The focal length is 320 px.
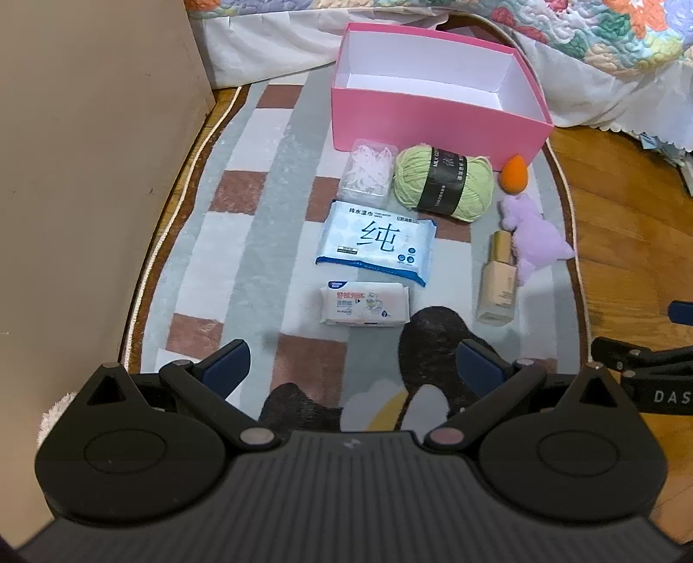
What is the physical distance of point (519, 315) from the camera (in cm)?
33.9

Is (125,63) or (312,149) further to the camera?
(312,149)

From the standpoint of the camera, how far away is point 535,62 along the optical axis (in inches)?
15.75

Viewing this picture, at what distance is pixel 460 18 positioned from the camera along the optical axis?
42.3 centimetres

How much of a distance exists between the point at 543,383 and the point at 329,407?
25.7 cm

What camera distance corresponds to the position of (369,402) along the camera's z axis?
0.992 ft

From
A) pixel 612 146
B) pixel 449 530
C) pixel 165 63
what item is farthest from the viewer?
pixel 612 146

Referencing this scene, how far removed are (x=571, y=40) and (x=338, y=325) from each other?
1.825 ft

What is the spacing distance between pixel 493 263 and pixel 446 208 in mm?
81

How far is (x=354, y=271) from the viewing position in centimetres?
35.5

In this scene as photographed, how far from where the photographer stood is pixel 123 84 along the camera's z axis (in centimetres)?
24.3

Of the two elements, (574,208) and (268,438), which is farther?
(574,208)

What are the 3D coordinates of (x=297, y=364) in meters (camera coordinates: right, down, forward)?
(-0.053, 0.096, 0.316)

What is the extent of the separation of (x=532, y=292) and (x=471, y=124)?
0.22 m

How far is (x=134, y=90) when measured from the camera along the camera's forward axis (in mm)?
265

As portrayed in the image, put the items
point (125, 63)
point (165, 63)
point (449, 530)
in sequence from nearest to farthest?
point (449, 530) < point (125, 63) < point (165, 63)

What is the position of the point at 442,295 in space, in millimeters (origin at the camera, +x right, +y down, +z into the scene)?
(102, 29, 347)

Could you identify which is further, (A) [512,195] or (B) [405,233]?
(A) [512,195]

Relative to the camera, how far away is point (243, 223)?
376mm

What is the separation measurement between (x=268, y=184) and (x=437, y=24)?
425mm

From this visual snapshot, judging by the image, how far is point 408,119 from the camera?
1.163 feet

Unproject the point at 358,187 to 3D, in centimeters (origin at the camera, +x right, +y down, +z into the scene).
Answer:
(0.9, -9.6, 37.1)

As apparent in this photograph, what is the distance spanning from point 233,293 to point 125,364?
0.17 meters
